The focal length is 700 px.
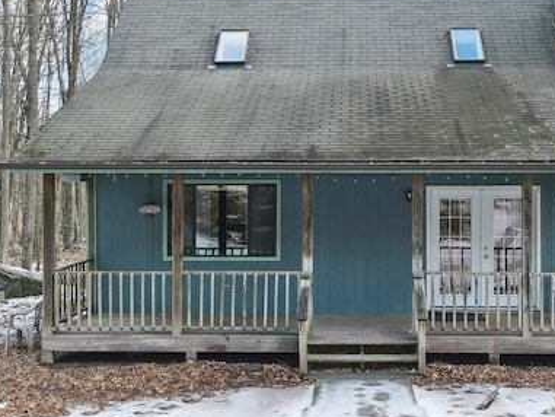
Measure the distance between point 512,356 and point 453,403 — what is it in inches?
85.4

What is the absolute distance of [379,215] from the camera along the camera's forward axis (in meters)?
9.85

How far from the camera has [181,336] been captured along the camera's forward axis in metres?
8.90

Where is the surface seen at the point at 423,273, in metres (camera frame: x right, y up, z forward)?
(1.78, -0.79, 8.45)

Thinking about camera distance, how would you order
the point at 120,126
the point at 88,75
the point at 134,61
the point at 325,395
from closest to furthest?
the point at 325,395, the point at 120,126, the point at 134,61, the point at 88,75

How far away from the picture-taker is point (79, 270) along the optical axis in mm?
9673

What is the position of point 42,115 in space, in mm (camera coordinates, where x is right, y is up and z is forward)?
(-9027, 3609, 27809)

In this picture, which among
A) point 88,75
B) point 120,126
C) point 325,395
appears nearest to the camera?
point 325,395

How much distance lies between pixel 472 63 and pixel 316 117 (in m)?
3.13

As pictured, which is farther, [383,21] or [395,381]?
[383,21]

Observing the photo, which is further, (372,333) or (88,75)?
(88,75)

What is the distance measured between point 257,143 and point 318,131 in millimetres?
823

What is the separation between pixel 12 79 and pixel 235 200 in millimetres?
13546

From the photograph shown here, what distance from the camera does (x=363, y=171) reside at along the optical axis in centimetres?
821

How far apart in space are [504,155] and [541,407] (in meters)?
2.91

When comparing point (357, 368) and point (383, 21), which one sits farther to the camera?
point (383, 21)

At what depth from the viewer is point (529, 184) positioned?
819 centimetres

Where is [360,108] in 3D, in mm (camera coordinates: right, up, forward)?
(1160, 1394, 9633)

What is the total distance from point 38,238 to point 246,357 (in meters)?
20.4

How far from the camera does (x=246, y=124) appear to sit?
936 cm

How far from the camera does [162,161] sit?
28.1ft

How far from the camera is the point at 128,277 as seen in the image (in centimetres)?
993

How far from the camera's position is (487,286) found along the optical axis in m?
8.56
